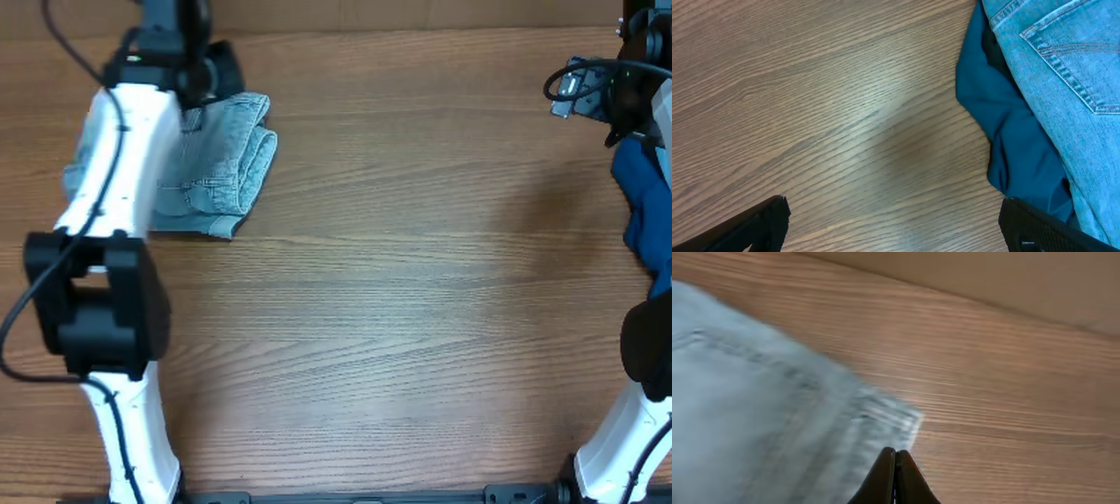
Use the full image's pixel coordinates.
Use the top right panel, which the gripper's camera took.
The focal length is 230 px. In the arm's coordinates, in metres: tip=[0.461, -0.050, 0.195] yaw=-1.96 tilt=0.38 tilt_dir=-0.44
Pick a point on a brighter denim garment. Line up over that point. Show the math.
Brighter denim garment: pixel (1064, 70)
Where the gripper would land: (891, 143)
Offset right in the image ≈ 0.190 m
Offset up in the image ≈ 0.088 m
Image right, in the arm's axes = (cos(yaw), sin(yaw)) = (cos(-1.96), sin(-1.96)) = (-0.379, -0.925)
Image up, in the arm's axes = (-sin(yaw), cos(yaw)) = (0.925, -0.379)
Move = offset right × image right + offset up × image up = 0.190 × (-0.379, -0.925) + 0.088 × (0.925, -0.379) = (0.009, -0.209) m
Target = tip + move = (0.461, -0.050) + (0.009, -0.209) = (0.470, -0.259) m
Distance to move = √(0.009² + (-0.209)²) = 0.209 m
Already lined up (within 0.02 m)? 0.209 ≥ 0.02, so no
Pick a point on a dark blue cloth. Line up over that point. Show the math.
Dark blue cloth: pixel (1008, 141)
Where the gripper would land: (891, 143)
Offset right in the image ≈ 0.139 m
Offset up in the image ≈ 0.007 m
Image right, in the arm's axes = (cos(yaw), sin(yaw)) = (cos(-1.96), sin(-1.96)) = (-0.379, -0.925)
Image up, in the arm's axes = (-sin(yaw), cos(yaw)) = (0.925, -0.379)
Move = offset right × image right + offset up × image up = 0.139 × (-0.379, -0.925) + 0.007 × (0.925, -0.379) = (-0.046, -0.131) m
Target = tip + move = (0.461, -0.050) + (-0.046, -0.131) = (0.415, -0.181) m
Distance to move = √((-0.046)² + (-0.131)²) = 0.139 m
Already lined up (within 0.02 m)? 0.139 ≥ 0.02, so no
